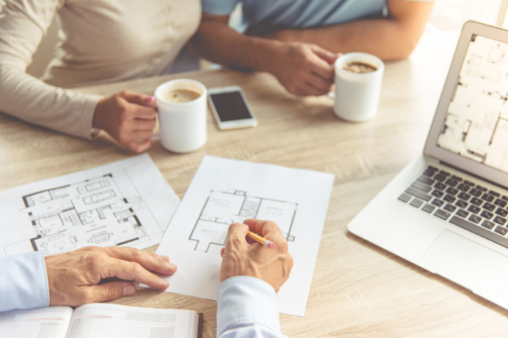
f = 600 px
<question>Tell me how far into the scene the point at x=407, y=171 sits, measured from the camera. Use centimeters. Round it. Number only.</question>
<answer>85</answer>
<question>Find which of the point at x=274, y=184 and the smartphone @ x=230, y=108 lies farther from the camera.</question>
<answer>smartphone @ x=230, y=108</answer>
<question>What depth would a depth sensor at the camera report for the blueprint paper @ x=240, y=203? Use centimeters. Round it. Number only.</question>
<answer>81</answer>
<question>What distance separates the white coffee mug @ x=182, y=117 from the camera? Use centimeters. Round it. Number only.</question>
<answer>86</answer>
